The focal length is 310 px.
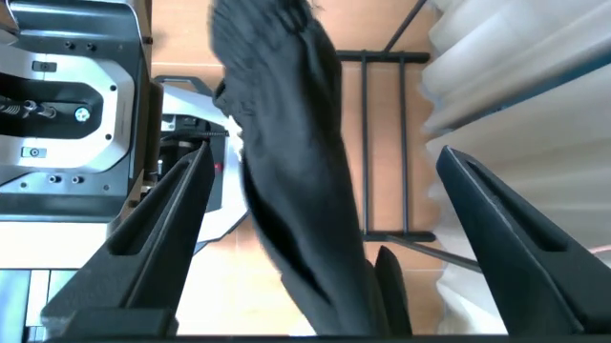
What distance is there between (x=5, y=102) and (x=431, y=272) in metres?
1.267

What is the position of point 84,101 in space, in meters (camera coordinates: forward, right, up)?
(0.373, -0.274, 0.087)

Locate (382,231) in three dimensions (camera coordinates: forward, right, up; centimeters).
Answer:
(118.9, 29.5, -22.9)

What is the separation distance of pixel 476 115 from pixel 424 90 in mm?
289

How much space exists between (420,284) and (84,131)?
1173mm

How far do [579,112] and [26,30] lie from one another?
95.4cm

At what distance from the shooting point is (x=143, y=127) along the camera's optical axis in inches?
16.41

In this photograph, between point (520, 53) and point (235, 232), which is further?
point (235, 232)

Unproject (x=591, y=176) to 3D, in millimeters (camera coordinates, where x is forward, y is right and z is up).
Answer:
(617, 579, -10)

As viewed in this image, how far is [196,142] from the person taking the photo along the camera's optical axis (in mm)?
1007

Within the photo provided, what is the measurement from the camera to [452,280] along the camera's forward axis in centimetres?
112.7

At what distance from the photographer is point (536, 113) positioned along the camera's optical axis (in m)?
0.749

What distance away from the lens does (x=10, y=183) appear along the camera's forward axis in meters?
0.352

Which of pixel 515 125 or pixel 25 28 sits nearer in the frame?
pixel 25 28

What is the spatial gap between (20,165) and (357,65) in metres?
1.114

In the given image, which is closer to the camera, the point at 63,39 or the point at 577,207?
the point at 63,39

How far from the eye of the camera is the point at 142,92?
403 millimetres

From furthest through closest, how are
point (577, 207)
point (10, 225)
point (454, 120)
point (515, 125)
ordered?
point (454, 120) > point (515, 125) > point (577, 207) > point (10, 225)

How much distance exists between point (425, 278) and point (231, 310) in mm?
750

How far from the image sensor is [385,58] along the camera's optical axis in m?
1.234

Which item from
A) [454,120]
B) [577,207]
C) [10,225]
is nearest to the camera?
[10,225]

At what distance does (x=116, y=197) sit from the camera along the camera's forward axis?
0.373 metres

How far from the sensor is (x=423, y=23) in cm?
125.2
